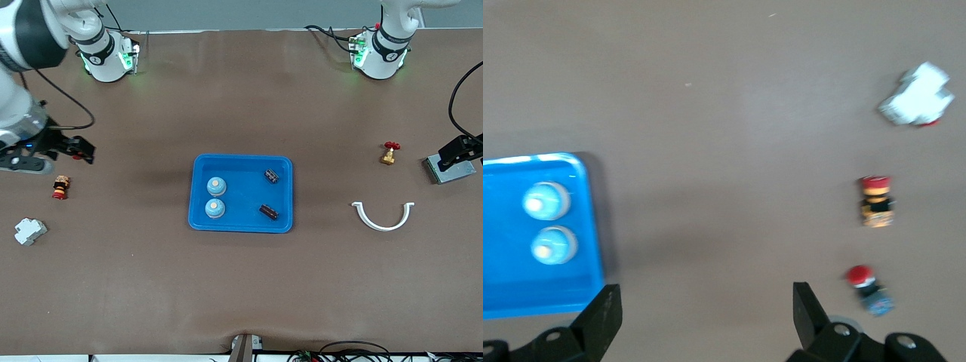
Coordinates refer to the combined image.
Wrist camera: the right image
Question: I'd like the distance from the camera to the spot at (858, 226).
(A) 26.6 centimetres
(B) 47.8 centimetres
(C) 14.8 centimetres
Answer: (B) 47.8 centimetres

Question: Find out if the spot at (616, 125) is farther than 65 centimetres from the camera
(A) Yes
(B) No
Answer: (B) No

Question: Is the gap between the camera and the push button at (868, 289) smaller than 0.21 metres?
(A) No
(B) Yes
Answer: (A) No

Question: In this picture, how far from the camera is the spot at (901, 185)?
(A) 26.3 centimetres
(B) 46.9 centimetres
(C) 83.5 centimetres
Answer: (B) 46.9 centimetres

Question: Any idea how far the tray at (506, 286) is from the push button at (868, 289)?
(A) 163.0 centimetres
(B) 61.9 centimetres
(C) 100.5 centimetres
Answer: (B) 61.9 centimetres

